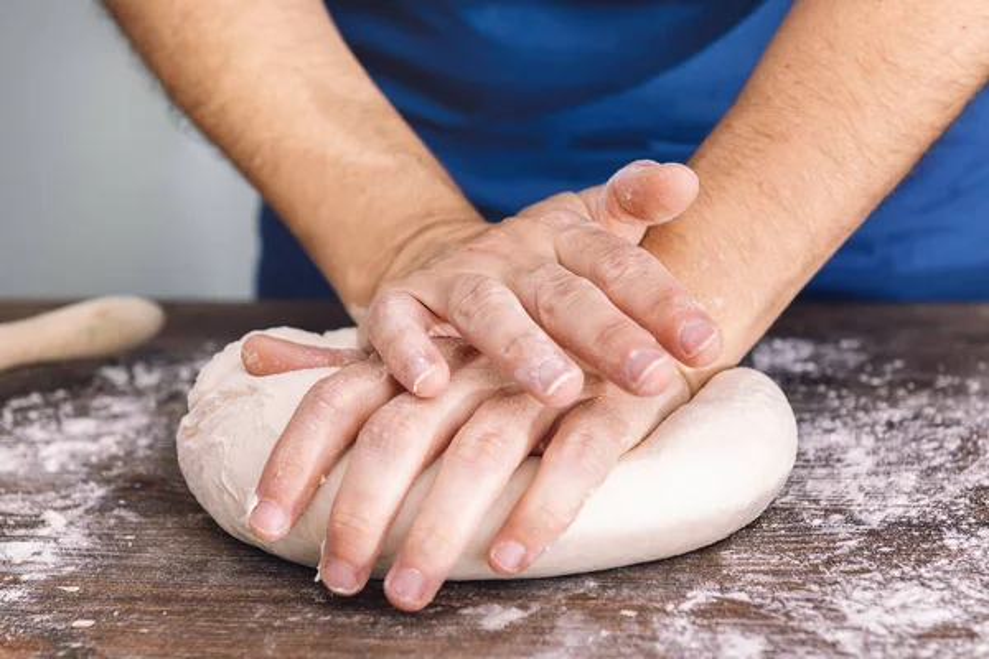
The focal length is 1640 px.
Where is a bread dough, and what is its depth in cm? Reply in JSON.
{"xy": [614, 521], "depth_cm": 56.9}
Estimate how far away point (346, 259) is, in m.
0.736
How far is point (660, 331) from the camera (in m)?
0.560
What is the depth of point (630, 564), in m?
0.577
